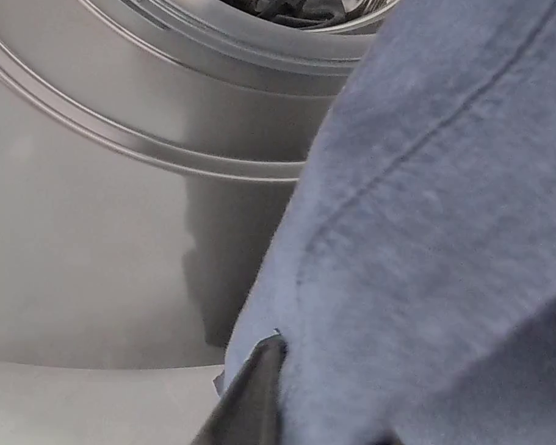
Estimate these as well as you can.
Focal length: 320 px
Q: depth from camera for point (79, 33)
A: ~11.7 centimeters
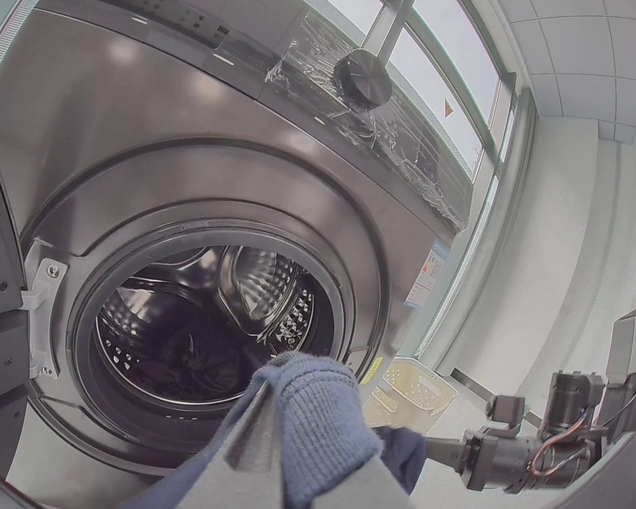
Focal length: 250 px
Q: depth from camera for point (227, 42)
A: ~14.1 centimeters
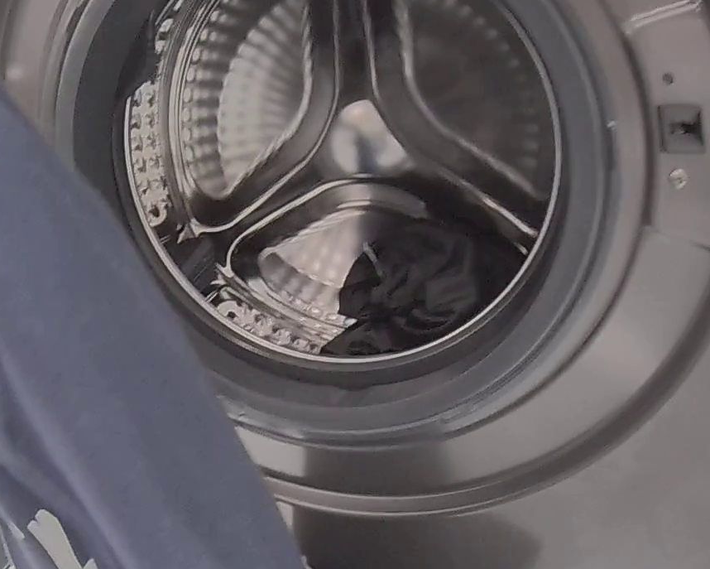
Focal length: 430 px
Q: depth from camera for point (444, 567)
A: ~29.9 centimeters
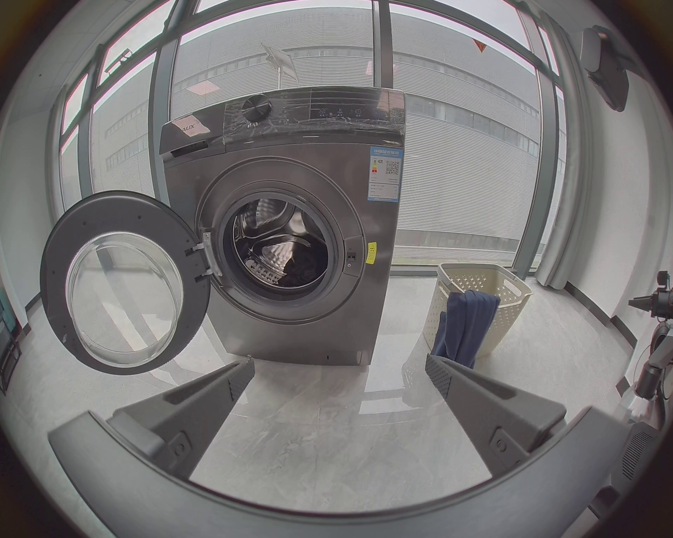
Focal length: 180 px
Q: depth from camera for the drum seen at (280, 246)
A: ~69.2 centimeters
